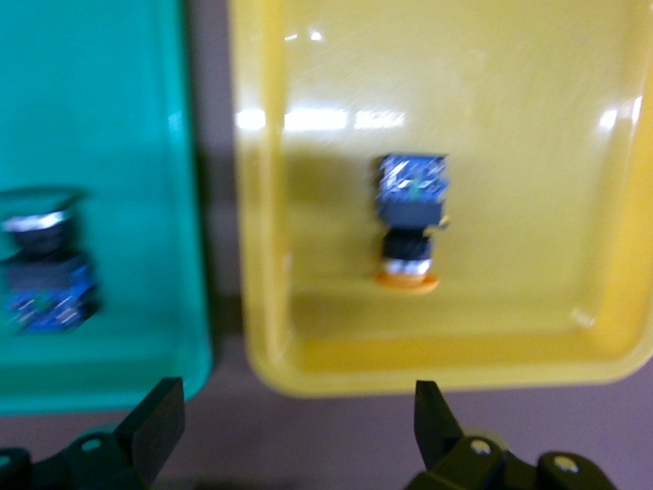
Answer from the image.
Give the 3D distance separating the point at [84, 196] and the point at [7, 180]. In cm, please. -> approx 4.3 centimetres
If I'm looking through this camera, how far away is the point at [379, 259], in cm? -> The camera is 25.5 centimetres from the point at [379, 259].
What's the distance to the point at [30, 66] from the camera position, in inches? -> 8.4 inches or so.
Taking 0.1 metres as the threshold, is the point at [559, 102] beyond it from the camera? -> yes
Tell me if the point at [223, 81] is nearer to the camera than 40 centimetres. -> yes
